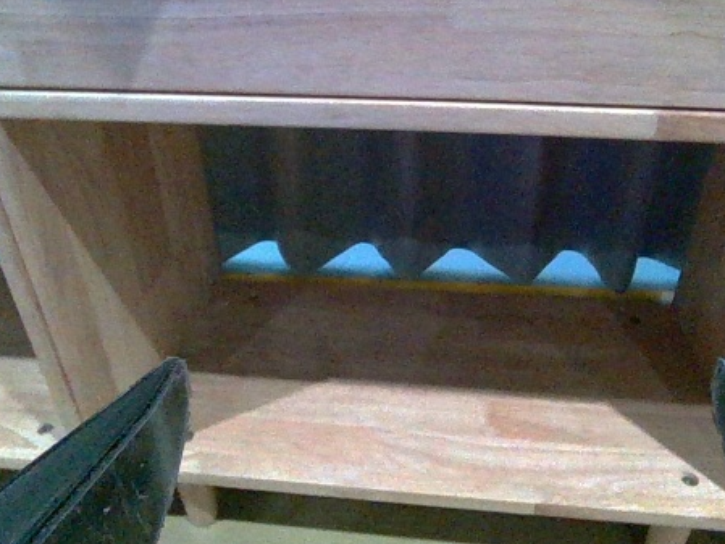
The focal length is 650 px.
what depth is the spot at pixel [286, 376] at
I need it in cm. around 69.0 cm
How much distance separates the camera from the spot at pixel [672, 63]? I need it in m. around 0.319 m
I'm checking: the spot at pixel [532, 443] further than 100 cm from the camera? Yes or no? no
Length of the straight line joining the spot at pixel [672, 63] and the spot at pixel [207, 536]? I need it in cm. around 66.3 cm
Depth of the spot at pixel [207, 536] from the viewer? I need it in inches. around 28.8 in
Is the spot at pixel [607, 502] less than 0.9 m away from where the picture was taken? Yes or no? yes
